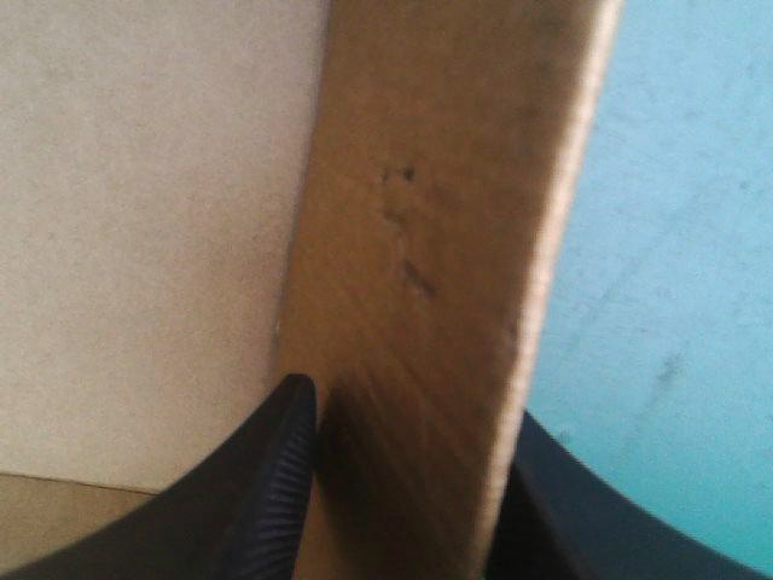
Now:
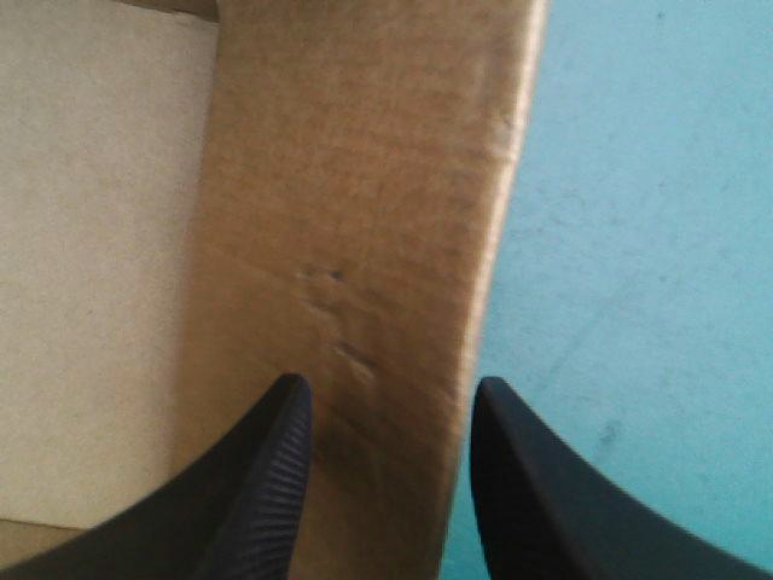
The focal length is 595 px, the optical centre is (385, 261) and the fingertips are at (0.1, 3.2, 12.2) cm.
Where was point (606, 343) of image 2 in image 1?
[671, 265]
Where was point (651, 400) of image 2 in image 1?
[720, 332]
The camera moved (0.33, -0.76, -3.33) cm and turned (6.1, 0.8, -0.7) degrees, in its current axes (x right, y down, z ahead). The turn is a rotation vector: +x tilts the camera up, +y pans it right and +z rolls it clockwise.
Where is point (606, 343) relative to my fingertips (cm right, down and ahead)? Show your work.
In image 1: (671, 265)
Lens distortion: small
Corrected for the turn = (671, 265) rotated by (-6.1, -0.8, 0.7) degrees = (662, 332)
Parallax in x = 662 - 606 = 56 px
Pixels from centre = 662 - 385 = 277 px
Depth = (focal length * move right - pixels from centre * move ahead) / parallax = (595 * 0.33 - 277 * (-3.33)) / 56 = (196.35 - (-922.41)) / 56 = 1118.76 / 56 = 20.0 cm
Right of the camera = (x - centre x) * depth / focal length = (606 - 385) * 20.0 / 595 = 7.4 cm
Down from the camera = (y - centre y) * depth / focal length = (343 - 261) * 20.0 / 595 = 2.8 cm
Offset = (right, down, depth) - fingertips = (7.4, 2.8, 20.0) - (0.1, 3.2, 12.2) = (7.3, -0.4, 7.8) cm
Between the fingers? no
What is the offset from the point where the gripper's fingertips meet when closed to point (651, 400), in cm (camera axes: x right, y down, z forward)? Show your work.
In image 1: (720, 332)
Lens distortion: small
Corrected for the turn = (720, 332) rotated by (-6.1, -0.8, 0.7) degrees = (714, 401)
Parallax in x = 714 - 651 = 63 px
Pixels from centre = 714 - 385 = 329 px
Depth = (focal length * move right - pixels from centre * move ahead) / parallax = (595 * 0.33 - 329 * (-3.33)) / 63 = (196.35 - (-1095.57)) / 63 = 1291.92 / 63 = 20.5 cm
Right of the camera = (x - centre x) * depth / focal length = (651 - 385) * 20.5 / 595 = 9.2 cm
Down from the camera = (y - centre y) * depth / focal length = (400 - 261) * 20.5 / 595 = 4.8 cm
Offset = (right, down, depth) - fingertips = (9.2, 4.8, 20.5) - (0.1, 3.2, 12.2) = (9.1, 1.6, 8.3) cm
Between the fingers? no
